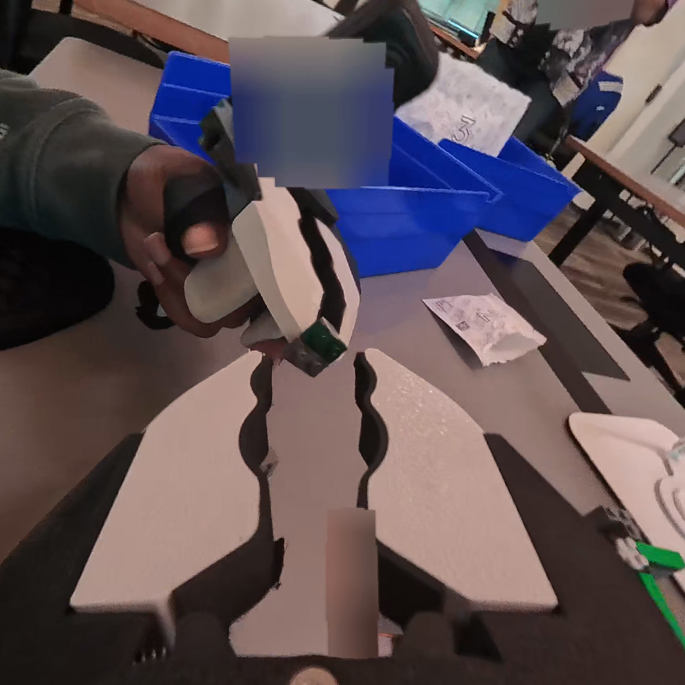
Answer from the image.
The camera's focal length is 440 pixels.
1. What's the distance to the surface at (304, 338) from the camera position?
I'd say 14.5 centimeters.
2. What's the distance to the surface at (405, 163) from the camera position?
I'd say 57.2 centimeters.
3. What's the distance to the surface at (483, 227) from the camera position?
I'd say 74.1 centimeters.
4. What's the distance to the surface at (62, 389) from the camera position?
I'd say 22.6 centimeters.
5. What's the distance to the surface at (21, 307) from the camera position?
I'd say 23.4 centimeters.
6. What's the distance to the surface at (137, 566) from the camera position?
I'd say 6.2 centimeters.
